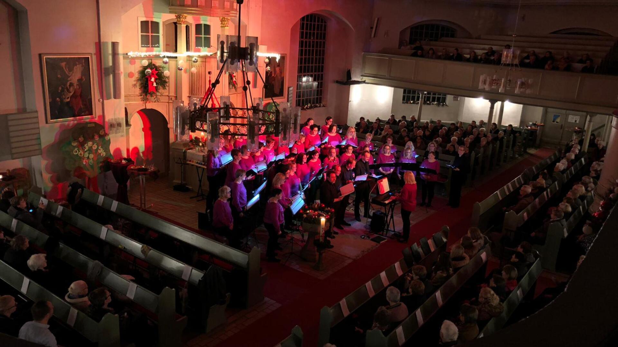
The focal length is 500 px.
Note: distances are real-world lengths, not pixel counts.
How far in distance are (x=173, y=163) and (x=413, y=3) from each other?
13.5m

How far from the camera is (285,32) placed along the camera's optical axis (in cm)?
1766

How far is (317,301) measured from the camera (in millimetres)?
8734

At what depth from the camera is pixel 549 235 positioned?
32.8 feet

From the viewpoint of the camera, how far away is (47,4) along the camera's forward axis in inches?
429

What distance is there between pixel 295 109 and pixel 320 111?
13.5 meters

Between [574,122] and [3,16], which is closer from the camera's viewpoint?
[3,16]

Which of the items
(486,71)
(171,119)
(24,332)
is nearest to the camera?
(24,332)

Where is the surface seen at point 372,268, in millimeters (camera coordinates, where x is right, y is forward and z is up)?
(1262, 10023, -1904)

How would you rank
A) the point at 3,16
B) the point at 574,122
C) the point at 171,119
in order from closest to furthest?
1. the point at 3,16
2. the point at 171,119
3. the point at 574,122

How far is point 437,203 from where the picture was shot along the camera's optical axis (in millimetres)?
14250

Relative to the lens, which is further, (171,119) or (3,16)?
(171,119)

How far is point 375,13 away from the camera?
21.7 m

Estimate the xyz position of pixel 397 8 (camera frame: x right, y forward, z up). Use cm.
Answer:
(383, 2189, 721)

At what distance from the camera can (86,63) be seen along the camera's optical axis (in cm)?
1176

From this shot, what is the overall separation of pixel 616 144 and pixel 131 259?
10317 millimetres

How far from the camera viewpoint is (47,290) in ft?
20.9

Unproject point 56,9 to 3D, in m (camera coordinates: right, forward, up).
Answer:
(-5.55, 11.05, 3.61)

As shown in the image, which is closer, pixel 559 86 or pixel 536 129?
pixel 559 86

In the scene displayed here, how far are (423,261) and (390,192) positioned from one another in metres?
3.24

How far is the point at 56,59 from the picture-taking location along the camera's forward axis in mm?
11227

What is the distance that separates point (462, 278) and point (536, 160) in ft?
45.9

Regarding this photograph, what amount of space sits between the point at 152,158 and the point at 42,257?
333 inches
